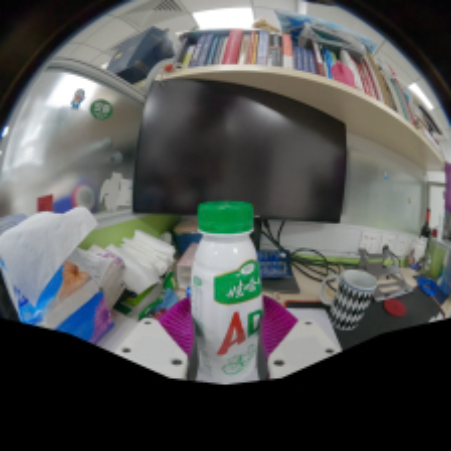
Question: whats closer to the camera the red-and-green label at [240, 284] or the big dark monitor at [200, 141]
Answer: It looks like the red-and-green label is nearer.

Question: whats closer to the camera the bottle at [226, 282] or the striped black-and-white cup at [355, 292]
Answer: It looks like the bottle is nearer.

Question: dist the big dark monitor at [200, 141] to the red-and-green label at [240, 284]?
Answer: I get 328 mm.

